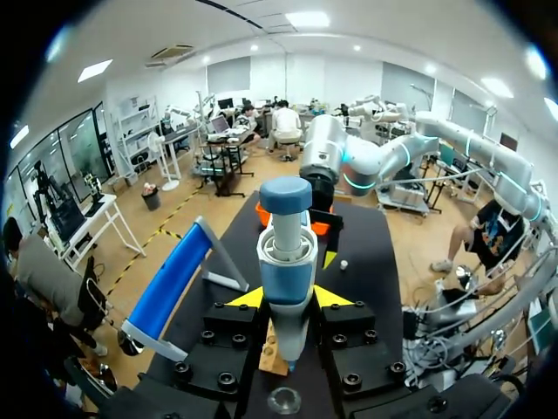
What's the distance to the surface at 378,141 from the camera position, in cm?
450.2 cm
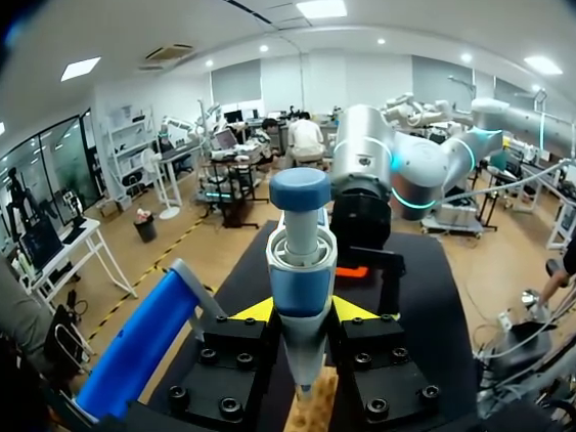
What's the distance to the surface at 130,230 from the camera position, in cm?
248.5 cm
